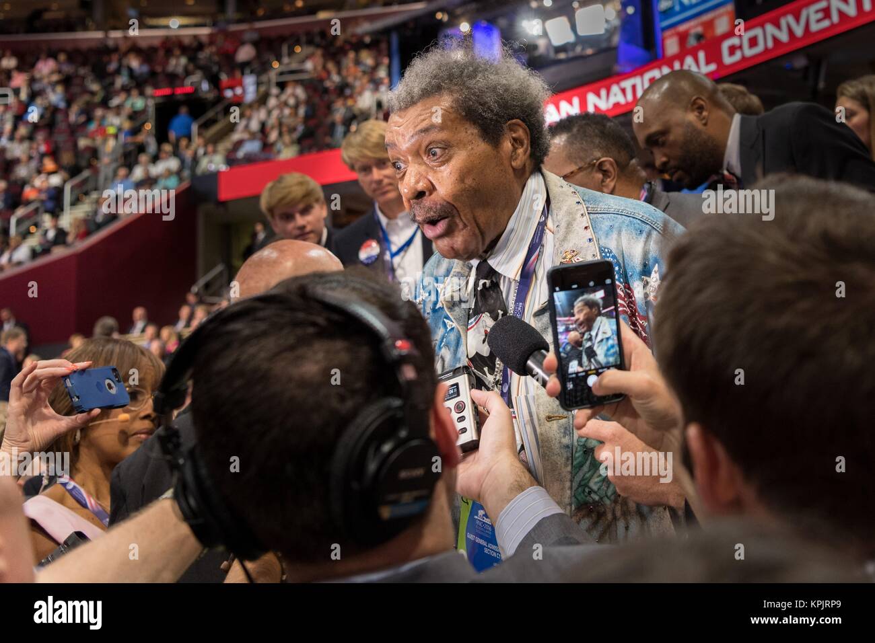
Find the true width of the black microphone near (519, 348). -> I'd put it at 4.7 cm.
Tell me the distance from the viewpoint to the over-ear headphone. -> Looks like 92.1 cm.
the over-ear headphone, width -> My estimate is 18.7 cm.
At what distance from the camera does the black microphone near (519, 348) appear? -> That's 123.3 cm.
